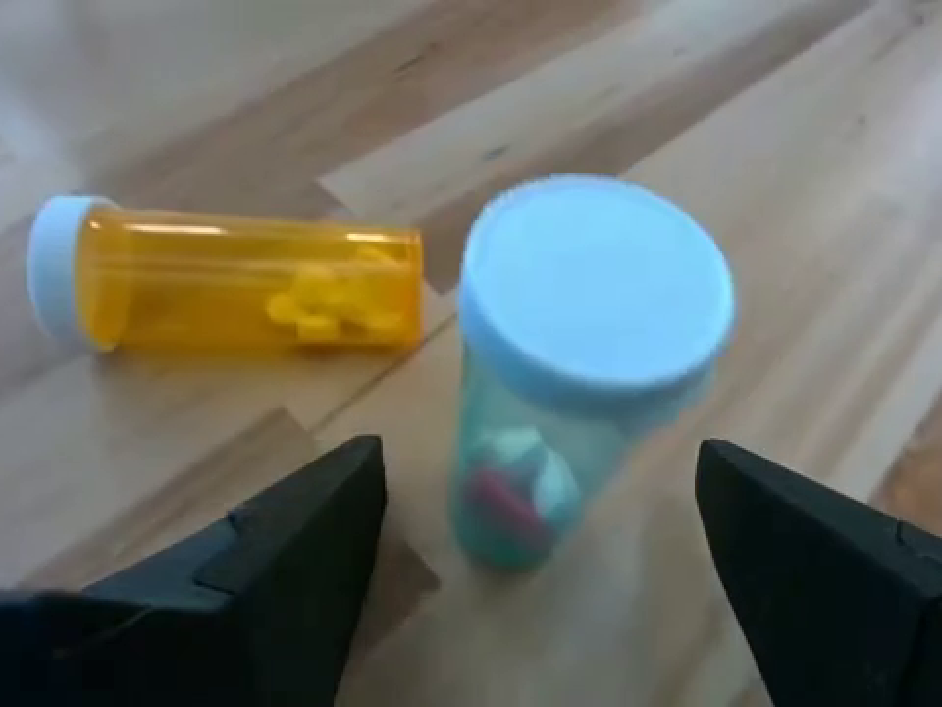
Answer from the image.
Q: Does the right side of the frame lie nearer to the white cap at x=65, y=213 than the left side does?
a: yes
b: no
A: b
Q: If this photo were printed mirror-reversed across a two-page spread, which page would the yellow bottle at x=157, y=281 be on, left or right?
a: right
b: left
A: a
